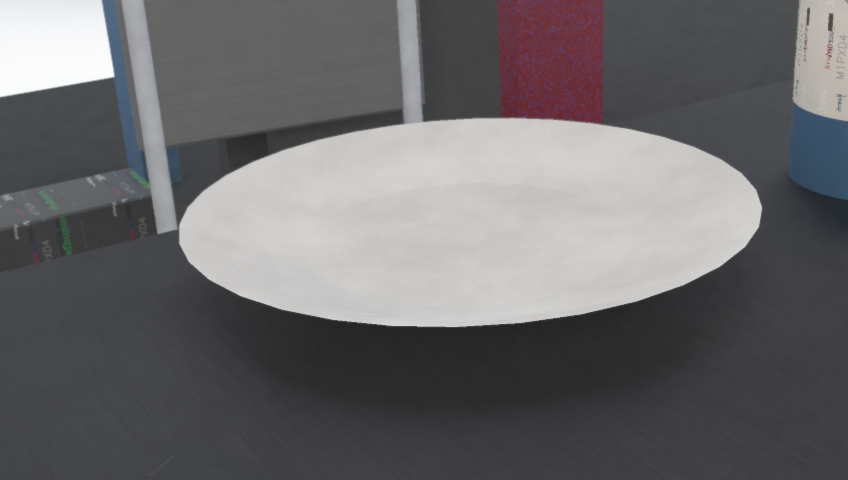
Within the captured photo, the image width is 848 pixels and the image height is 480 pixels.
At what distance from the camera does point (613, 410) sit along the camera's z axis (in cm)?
39.1

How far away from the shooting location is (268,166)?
59.5 centimetres

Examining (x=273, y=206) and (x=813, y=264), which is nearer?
(x=813, y=264)

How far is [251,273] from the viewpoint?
0.481m

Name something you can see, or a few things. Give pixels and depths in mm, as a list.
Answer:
- plate (470, 222): 552 mm

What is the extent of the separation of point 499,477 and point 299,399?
8.8 centimetres

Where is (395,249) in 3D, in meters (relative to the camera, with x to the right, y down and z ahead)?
(-0.013, 0.004, 0.525)

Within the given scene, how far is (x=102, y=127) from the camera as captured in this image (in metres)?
3.869

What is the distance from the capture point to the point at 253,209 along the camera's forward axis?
0.556 metres

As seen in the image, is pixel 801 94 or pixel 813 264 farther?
pixel 801 94

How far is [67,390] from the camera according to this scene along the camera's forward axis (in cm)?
42.7

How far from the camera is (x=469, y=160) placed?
0.621 metres

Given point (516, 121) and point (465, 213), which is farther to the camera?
point (516, 121)

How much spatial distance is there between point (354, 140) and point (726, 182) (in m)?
0.206

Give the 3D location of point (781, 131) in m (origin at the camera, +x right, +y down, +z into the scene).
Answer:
(0.211, -0.064, 0.670)

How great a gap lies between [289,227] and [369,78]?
111.6 cm

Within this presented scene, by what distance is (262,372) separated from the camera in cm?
43.1

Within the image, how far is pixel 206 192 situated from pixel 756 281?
261mm
